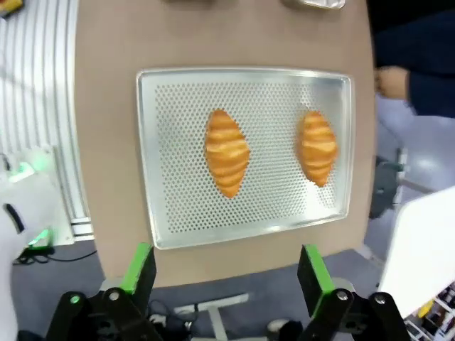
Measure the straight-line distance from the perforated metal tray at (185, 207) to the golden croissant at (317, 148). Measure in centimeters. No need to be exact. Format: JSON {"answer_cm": 25}
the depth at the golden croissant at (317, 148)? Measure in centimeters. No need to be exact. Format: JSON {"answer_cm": 43}
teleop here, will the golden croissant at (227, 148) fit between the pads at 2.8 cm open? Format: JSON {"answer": false}
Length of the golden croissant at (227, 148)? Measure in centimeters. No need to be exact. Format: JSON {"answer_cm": 14}
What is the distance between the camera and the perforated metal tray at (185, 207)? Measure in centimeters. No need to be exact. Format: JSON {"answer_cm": 45}
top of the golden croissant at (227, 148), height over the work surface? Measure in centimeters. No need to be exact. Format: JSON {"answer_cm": 5}
